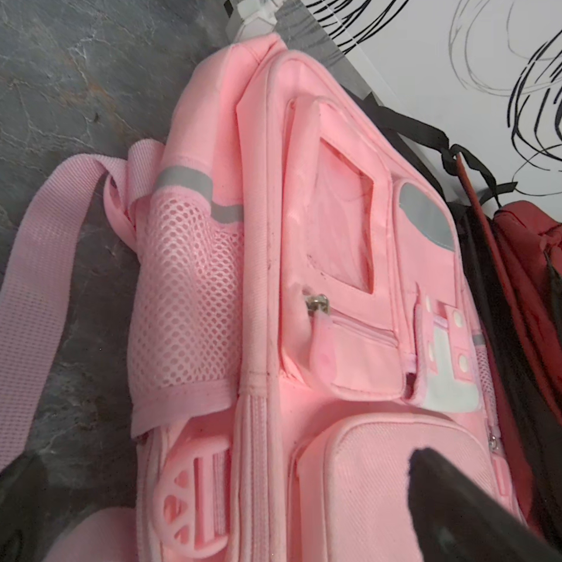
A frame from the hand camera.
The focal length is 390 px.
Input: from the fingertips, is the pink backpack seen at 336,253 under 3 inches away
(Y/N)
Output: N.
